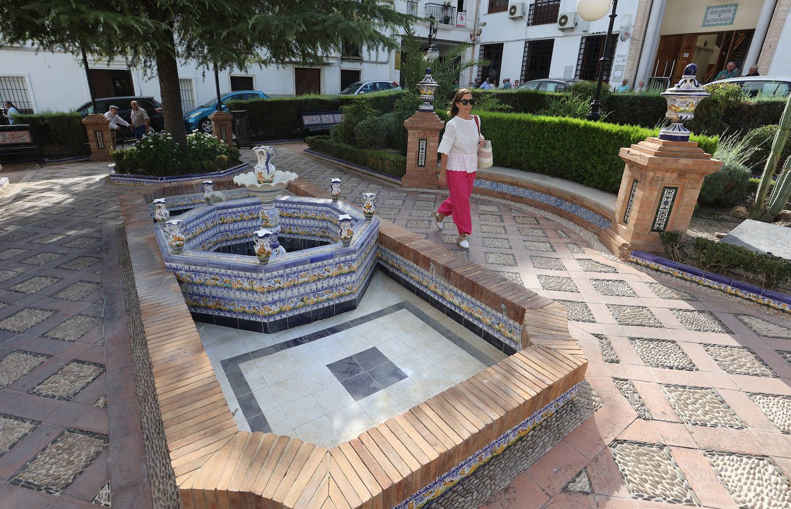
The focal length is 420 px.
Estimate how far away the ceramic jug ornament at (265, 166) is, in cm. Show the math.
Edges: (264, 145), (266, 182)
Physical size ≈ 38.5 cm
Apparent size = √((266 - 264)² + (182 - 145)²) = 37 px
Depth = focal length × physical size / apparent size = 420 × 38.5 / 37 = 437.0 cm
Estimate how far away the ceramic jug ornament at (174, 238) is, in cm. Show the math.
Edges: (171, 220), (179, 253)
Physical size ≈ 30.6 cm
Apparent size = √((179 - 171)² + (253 - 220)²) = 34 px
Depth = focal length × physical size / apparent size = 420 × 30.6 / 34 = 378.0 cm
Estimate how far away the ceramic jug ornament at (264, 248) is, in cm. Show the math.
Edges: (262, 228), (262, 263)
Physical size ≈ 29.2 cm
Apparent size = 263 - 228 = 35 px
Depth = focal length × physical size / apparent size = 420 × 29.2 / 35 = 350.4 cm
